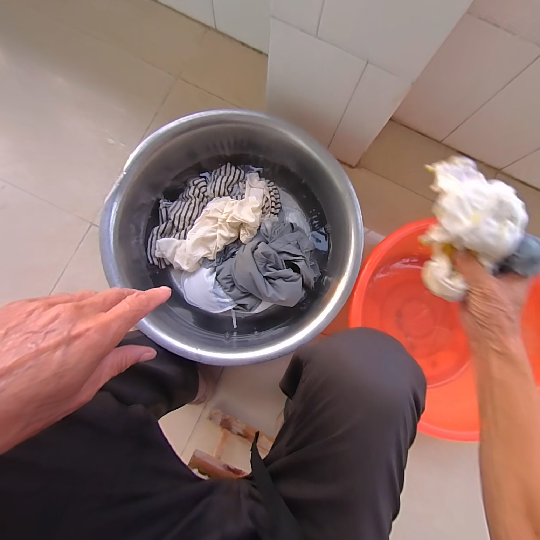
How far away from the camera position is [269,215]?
66.9 centimetres

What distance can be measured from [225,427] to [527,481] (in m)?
0.57

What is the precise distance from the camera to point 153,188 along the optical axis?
701 millimetres

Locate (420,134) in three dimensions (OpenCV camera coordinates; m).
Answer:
(0.467, -0.420, 0.810)

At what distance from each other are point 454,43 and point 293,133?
398 mm

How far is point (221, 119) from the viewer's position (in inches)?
23.85

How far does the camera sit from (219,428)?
25.91 inches

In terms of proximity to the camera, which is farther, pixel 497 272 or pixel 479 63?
pixel 479 63

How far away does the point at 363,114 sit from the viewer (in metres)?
0.59

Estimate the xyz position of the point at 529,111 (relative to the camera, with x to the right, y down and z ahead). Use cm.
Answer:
(63.5, -38.7, 63.9)

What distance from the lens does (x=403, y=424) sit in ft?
0.87

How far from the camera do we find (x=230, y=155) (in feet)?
2.35

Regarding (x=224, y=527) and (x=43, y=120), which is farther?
(x=43, y=120)

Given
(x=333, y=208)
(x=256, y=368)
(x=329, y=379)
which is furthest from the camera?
(x=256, y=368)

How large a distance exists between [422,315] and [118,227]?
815 millimetres

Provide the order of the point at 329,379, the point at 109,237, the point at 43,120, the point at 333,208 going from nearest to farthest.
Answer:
the point at 329,379, the point at 109,237, the point at 333,208, the point at 43,120

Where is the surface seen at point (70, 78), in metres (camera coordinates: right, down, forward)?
(-0.640, -0.614, 0.839)

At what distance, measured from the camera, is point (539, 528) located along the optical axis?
27.9 centimetres

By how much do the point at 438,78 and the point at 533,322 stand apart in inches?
25.30

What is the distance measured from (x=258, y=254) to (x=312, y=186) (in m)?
0.25

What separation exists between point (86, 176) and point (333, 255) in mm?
742

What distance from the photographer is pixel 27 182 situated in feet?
2.36
